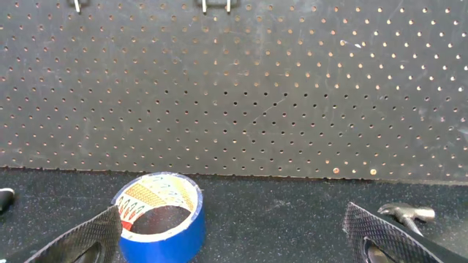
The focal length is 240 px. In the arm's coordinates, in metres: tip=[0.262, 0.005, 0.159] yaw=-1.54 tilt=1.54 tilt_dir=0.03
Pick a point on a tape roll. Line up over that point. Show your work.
Tape roll: pixel (161, 216)
Going straight down, the gripper lands: below the picture
Offset right in the picture: about -0.084 m
Offset up in the picture: about 0.121 m
Picture right, in the arm's axes = (cos(yaw), sin(yaw)) = (cos(-1.54), sin(-1.54)) = (0.031, -1.000)
Picture up, in the arm's axes = (-sin(yaw), cos(yaw)) = (1.000, 0.031)
Move = offset right * picture right + offset up * picture up = -0.084 * (0.031, -1.000) + 0.121 * (1.000, 0.031) = (0.118, 0.088) m
New position = tip + move = (0.262, 0.005) + (0.118, 0.088) = (0.380, 0.093) m
Length of the move = sqrt(0.118^2 + 0.088^2) = 0.147 m
Lined up to begin with (within 0.02 m)? 0.147 >= 0.02, so no
